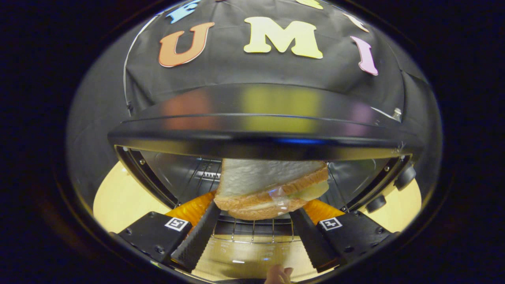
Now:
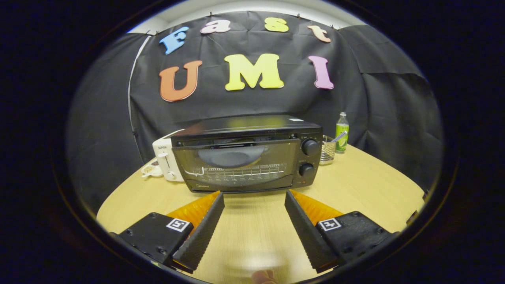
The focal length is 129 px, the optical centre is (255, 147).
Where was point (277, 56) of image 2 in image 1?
[314, 27]
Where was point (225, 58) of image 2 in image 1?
[246, 19]
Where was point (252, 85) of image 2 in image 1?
[281, 49]
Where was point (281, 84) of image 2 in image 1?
[319, 55]
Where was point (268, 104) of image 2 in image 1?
[302, 75]
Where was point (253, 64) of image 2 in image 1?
[283, 27]
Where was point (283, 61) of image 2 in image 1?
[321, 32]
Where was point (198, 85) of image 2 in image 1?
[206, 46]
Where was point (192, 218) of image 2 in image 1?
on the gripper
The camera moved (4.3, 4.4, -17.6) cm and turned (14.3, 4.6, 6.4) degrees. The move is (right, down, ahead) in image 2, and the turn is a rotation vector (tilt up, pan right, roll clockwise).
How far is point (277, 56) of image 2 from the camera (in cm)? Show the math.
In image 1: (314, 27)
Lens distortion: too large to triangulate
Estimated depth: about 62.1 cm
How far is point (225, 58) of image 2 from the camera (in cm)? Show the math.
In image 1: (246, 19)
Lens distortion: too large to triangulate
Estimated depth: about 59.8 cm
